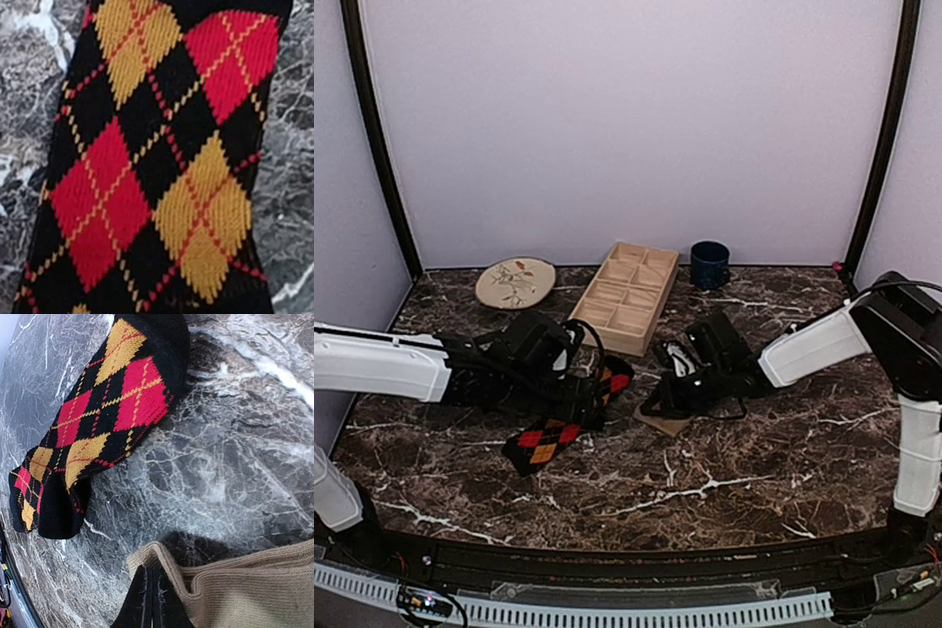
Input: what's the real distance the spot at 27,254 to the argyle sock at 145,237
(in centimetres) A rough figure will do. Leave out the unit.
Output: 4
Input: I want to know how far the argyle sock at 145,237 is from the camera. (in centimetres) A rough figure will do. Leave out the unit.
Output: 17
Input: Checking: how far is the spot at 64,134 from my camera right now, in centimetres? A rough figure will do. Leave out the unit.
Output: 18
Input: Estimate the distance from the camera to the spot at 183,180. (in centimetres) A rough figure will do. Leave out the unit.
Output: 18
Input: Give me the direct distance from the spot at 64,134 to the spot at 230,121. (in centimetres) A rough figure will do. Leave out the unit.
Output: 6
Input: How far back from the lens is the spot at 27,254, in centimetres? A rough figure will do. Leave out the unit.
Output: 17
